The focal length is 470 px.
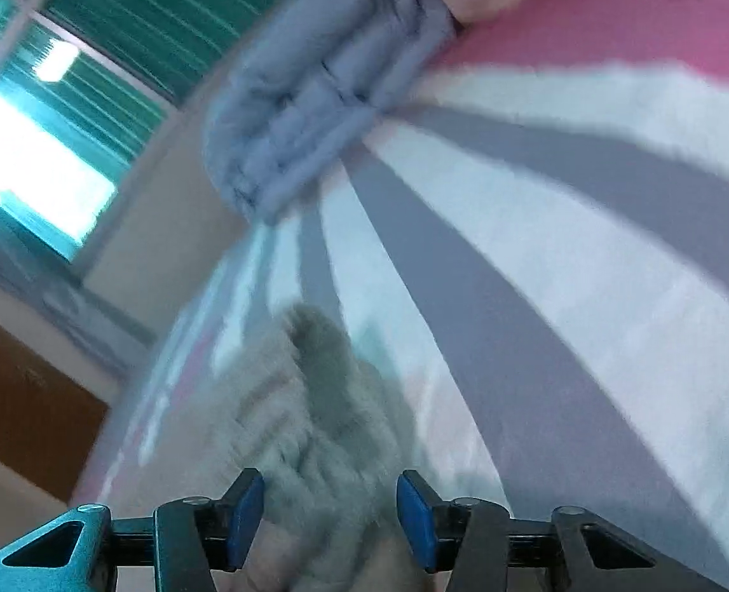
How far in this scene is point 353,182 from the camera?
0.594 metres

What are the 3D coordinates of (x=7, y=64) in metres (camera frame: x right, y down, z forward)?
(-1.363, -0.991, 1.304)

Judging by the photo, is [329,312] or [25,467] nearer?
[329,312]

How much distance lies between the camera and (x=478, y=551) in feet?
0.231

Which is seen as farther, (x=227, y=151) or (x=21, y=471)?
(x=21, y=471)

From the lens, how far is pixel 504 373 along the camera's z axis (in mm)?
180

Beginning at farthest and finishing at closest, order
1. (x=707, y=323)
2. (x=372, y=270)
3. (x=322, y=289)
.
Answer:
(x=322, y=289) > (x=372, y=270) > (x=707, y=323)

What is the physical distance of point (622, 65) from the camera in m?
0.264

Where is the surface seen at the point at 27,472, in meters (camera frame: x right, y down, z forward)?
(-1.674, 0.821, 1.788)

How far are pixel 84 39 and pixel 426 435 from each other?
1.857 metres

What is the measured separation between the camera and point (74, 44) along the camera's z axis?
1.341m

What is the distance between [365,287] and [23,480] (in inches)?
94.48

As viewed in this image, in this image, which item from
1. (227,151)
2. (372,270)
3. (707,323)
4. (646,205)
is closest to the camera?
(707,323)

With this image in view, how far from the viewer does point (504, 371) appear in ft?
0.593

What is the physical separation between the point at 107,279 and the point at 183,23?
1013mm

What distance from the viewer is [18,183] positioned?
4.935 ft

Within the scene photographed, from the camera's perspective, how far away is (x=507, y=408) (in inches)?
6.56

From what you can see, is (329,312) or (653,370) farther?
(329,312)

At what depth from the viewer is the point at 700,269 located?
0.134 metres

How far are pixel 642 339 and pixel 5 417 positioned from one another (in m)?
2.381

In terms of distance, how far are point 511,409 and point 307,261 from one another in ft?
1.221

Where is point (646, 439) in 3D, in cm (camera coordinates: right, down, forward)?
(8.3, 3.8, 11.5)

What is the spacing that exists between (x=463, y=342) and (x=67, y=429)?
2136mm
